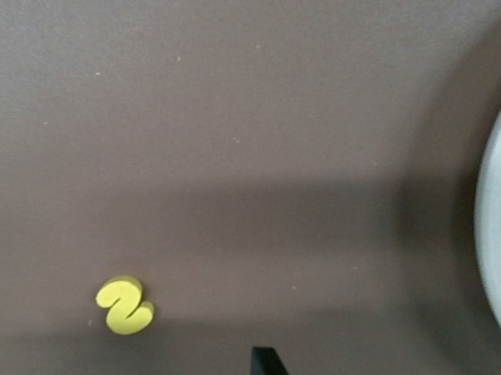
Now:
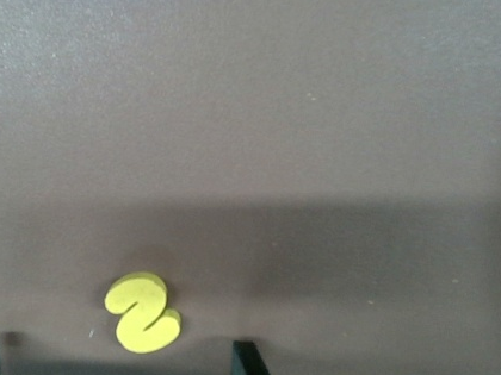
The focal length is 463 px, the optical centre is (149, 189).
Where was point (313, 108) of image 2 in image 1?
[238, 149]
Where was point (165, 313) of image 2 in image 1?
[140, 305]
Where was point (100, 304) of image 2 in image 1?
[94, 300]
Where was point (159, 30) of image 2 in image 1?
[121, 100]
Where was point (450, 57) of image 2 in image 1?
[336, 105]
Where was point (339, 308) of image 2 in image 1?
[270, 294]
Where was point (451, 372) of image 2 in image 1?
[357, 335]
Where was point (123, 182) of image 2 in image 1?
[104, 211]
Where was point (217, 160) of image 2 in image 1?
[171, 191]
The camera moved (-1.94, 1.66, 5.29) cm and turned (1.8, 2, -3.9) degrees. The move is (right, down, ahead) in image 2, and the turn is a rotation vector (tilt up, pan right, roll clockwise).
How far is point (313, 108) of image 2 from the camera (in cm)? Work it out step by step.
Match in image 1: (238, 149)
Lens distortion: small
With the camera's turn undone = (238, 149) rotated by (-1.8, -2, 3.9) degrees = (223, 169)
Parallax in x = 223 - 313 = -90 px
Pixels from centre = 223 - 149 = 74 px
Depth = (focal length * move right - pixels from centre * move ahead) / parallax = (463 * (-1.94) - 74 * 5.29) / (-90) = (-898.22 - 391.46) / (-90) = -1289.68 / (-90) = 14.3 cm
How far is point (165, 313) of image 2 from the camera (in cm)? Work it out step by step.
Match in image 1: (140, 305)
Lens distortion: small
With the camera's turn undone = (140, 305) rotated by (-1.8, -2, 3.9) degrees = (115, 319)
Parallax in x = 115 - 165 = -50 px
Pixels from centre = 115 - 149 = -34 px
Depth = (focal length * move right - pixels from centre * move ahead) / parallax = (463 * (-1.94) - (-34) * 5.29) / (-50) = (-898.22 - (-179.86)) / (-50) = -718.36 / (-50) = 14.4 cm
